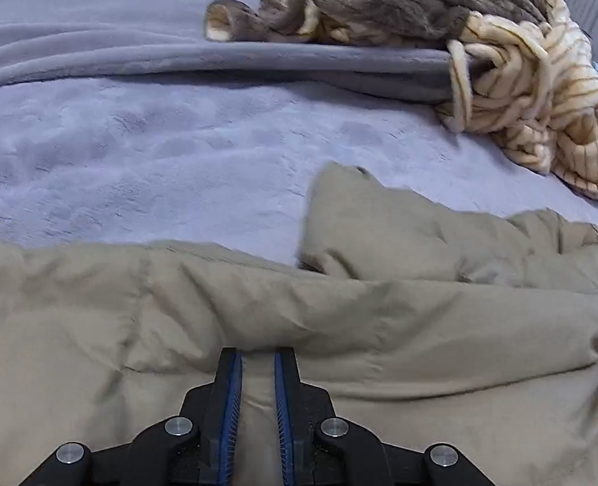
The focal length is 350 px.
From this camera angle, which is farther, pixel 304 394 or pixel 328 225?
pixel 328 225

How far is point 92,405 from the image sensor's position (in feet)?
0.305

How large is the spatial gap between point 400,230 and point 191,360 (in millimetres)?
98

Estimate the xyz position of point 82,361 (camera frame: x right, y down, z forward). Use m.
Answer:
(-0.076, 0.041, 0.103)

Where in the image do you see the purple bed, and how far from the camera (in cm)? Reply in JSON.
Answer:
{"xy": [141, 152], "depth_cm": 22.4}

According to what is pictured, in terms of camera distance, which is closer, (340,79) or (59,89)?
(59,89)

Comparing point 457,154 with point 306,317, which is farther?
point 457,154

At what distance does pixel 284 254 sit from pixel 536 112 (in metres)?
0.322

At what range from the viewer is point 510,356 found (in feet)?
0.375

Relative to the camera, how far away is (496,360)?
0.115 meters

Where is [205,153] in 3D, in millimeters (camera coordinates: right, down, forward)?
(-64, -63, 235)

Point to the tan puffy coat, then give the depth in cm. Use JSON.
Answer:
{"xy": [198, 335], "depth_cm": 11.8}

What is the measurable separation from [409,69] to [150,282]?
13.00 inches

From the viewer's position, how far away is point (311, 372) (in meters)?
0.121

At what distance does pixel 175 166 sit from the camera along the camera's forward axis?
0.216 metres

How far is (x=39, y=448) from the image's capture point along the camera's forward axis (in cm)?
7.6

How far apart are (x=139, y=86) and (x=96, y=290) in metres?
0.247

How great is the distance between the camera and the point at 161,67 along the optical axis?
0.293m

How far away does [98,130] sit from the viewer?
229mm
